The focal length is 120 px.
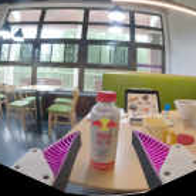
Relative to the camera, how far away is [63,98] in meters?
2.889

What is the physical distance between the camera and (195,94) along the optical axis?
1271mm

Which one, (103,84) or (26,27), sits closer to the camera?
(103,84)

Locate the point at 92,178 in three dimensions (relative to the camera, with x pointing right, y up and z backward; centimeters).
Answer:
(-1.5, -18.8, -24.4)

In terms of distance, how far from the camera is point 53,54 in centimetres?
311.5

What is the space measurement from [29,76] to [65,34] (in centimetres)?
154.5

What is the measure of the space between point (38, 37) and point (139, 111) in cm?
332.4

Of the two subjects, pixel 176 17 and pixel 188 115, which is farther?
pixel 176 17

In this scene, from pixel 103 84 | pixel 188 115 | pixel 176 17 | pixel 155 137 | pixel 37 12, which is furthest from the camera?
pixel 37 12

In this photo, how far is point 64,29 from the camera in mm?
2976

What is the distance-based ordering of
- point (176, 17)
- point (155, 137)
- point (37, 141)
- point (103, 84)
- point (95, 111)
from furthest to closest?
point (176, 17)
point (37, 141)
point (103, 84)
point (155, 137)
point (95, 111)

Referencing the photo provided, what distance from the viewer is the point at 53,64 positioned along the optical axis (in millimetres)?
3163

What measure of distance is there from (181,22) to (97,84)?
8.825ft

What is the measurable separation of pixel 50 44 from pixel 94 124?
135.06 inches

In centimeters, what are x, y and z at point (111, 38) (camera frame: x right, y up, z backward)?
(35.3, 158.7, -307.8)

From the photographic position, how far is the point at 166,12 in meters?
2.455

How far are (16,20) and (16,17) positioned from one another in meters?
0.110

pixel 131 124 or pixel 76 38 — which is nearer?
pixel 131 124

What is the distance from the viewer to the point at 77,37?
306.3 centimetres

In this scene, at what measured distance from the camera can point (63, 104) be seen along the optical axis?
102.93 inches

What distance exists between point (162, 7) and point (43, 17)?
11.307 ft

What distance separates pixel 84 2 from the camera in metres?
2.570

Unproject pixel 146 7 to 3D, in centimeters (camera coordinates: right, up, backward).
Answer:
(134.5, 248.3, -256.9)
